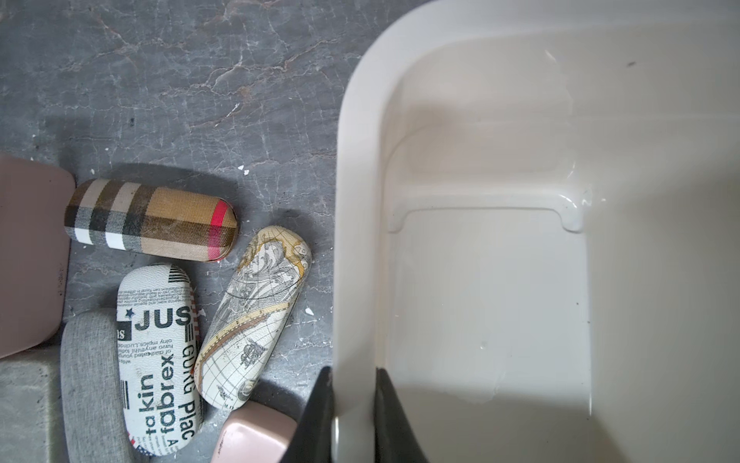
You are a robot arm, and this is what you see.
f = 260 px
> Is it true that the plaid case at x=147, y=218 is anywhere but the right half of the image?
yes
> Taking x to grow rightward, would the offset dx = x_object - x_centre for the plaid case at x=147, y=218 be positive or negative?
negative
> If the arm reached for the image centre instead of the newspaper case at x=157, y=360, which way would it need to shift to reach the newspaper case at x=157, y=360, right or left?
left
